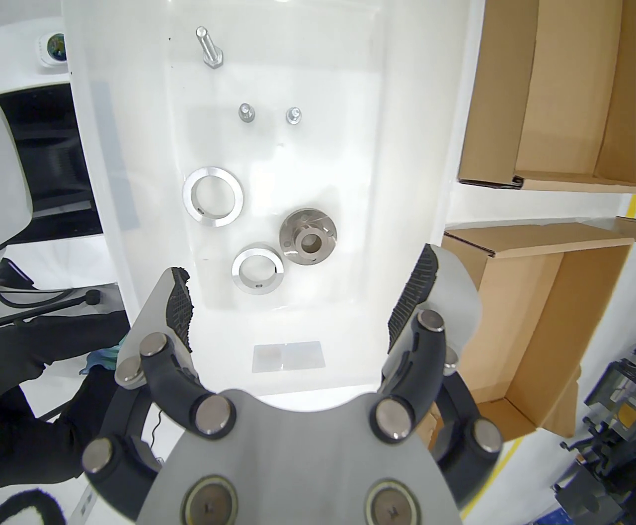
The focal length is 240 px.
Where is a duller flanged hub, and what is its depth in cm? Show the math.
Position in the image: (288, 238)
Opposite edges: (279, 237), (337, 237)
Size in pixels = 337 - 279 = 58 px
True size ≈ 5.5 cm
Distance from the camera = focal length · true size / size in pixels = 240 · 5.5 / 58 = 22.8 cm
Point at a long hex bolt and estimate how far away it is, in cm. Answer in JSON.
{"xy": [207, 47], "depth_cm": 16.0}
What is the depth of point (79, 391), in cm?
82.8
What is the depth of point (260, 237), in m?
0.234
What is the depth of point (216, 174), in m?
0.205
